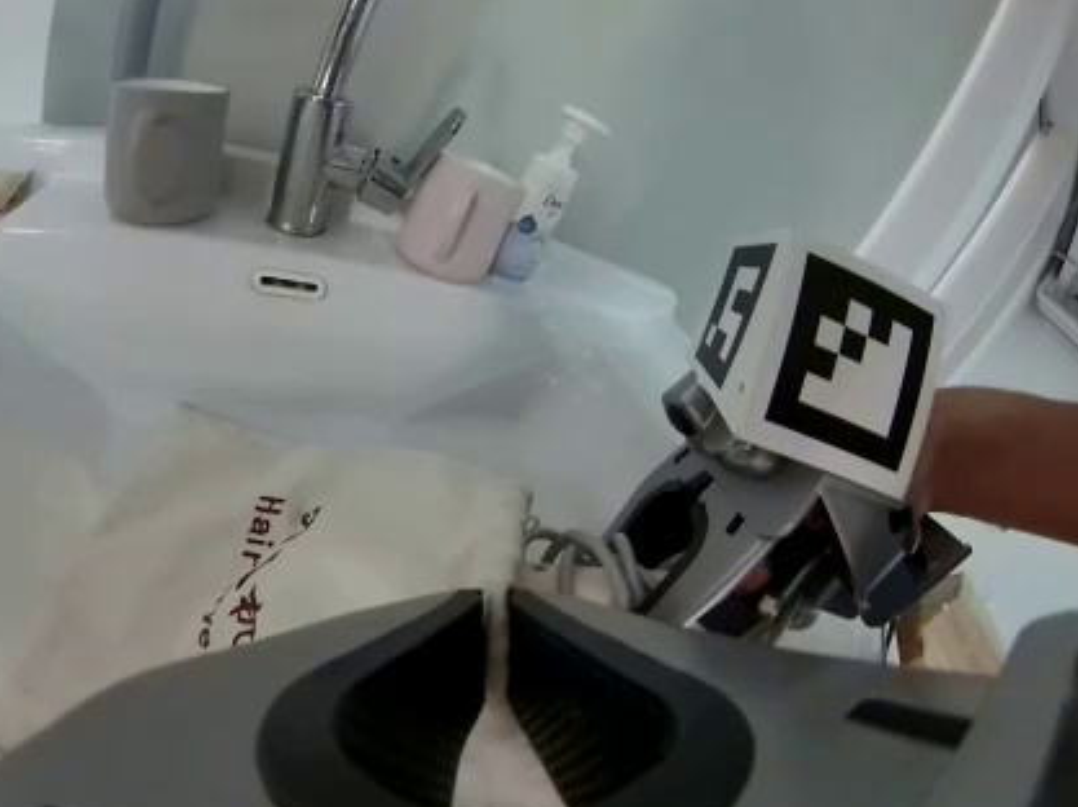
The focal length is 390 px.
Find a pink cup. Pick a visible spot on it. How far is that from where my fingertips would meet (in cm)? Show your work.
Where the fingertips would meet: at (512, 583), depth ~ 11.0 cm
Pink cup: at (458, 218), depth ~ 27.4 cm
Forward = object depth - fingertip depth = 27.4 - 11.0 = 16.4 cm
Right of the fingertips ~ -2.8 cm
Down from the fingertips ~ -19.3 cm
Total distance = sqrt(forward**2 + right**2 + down**2) = sqrt(16.4**2 + (-2.8)**2 + (-19.3)**2) = 25.5 cm
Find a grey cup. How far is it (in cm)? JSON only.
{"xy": [166, 146], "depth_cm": 17.3}
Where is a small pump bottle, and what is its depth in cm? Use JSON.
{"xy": [541, 190], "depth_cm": 32.0}
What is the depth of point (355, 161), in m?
0.257
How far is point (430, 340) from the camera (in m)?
0.336
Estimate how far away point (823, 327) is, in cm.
8.6
